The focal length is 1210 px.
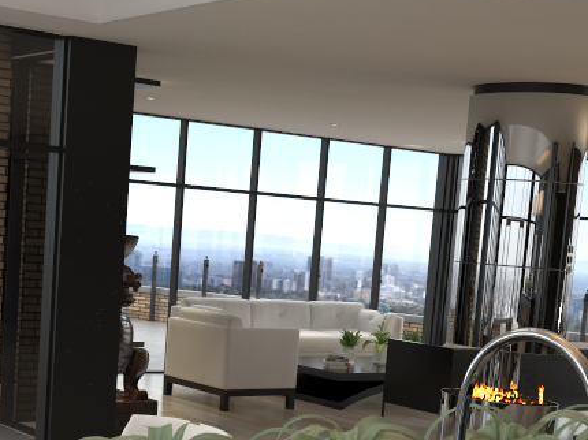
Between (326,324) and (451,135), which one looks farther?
(326,324)

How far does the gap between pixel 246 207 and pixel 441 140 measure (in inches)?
88.7

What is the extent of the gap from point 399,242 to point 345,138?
5.43ft

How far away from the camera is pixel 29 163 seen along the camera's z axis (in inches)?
304

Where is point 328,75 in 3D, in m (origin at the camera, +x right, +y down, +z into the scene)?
(0.24, -1.01, 8.92)

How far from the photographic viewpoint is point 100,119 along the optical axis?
7.91 meters

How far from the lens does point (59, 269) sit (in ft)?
25.4

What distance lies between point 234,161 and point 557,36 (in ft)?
23.6

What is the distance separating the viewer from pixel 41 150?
25.4ft

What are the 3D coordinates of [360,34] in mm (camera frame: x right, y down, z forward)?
(366, -1026, 7077)

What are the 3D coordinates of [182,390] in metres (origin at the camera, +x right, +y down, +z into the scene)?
(-1.09, 1.67, 11.76)

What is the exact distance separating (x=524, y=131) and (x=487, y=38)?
1.73 m

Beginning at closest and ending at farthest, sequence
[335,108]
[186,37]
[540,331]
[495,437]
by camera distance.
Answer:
[540,331], [495,437], [186,37], [335,108]

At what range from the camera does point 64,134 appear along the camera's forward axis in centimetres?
777

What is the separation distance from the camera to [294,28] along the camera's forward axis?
699 cm

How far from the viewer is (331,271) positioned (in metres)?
14.5

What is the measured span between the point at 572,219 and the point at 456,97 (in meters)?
1.64

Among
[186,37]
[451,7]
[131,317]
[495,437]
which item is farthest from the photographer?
[131,317]

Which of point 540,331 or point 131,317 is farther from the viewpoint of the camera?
point 131,317

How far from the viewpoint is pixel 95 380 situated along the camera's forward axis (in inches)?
312

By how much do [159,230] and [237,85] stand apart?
3508 millimetres

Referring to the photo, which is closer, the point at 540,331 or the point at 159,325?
the point at 540,331

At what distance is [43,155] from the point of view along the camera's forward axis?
7.77 m
